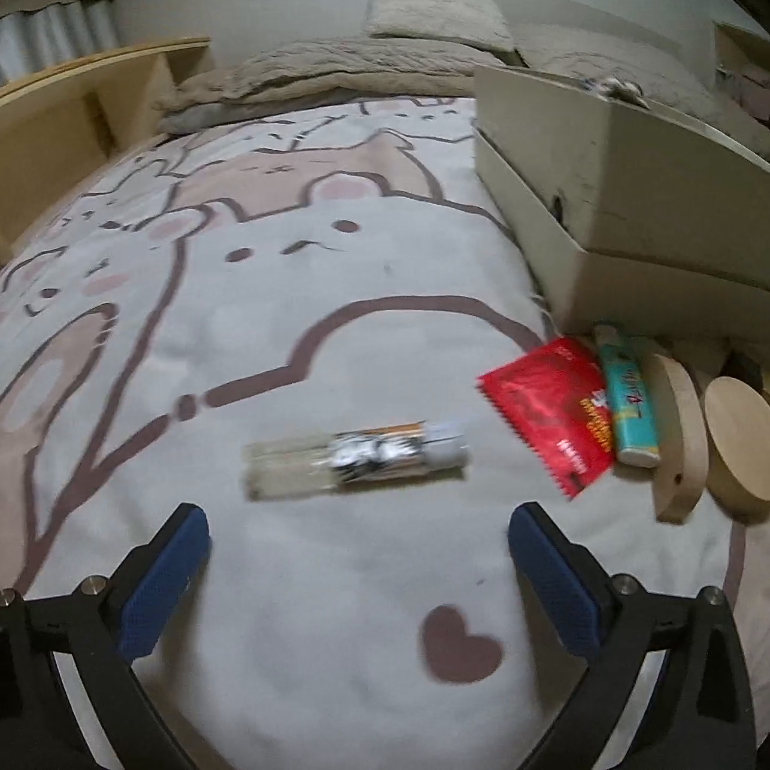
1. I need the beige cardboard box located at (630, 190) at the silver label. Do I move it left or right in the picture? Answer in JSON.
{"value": "left"}
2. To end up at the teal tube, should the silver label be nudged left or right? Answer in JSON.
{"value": "right"}
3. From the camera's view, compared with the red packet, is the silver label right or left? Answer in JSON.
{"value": "left"}
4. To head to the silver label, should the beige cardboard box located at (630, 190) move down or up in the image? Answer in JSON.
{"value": "down"}
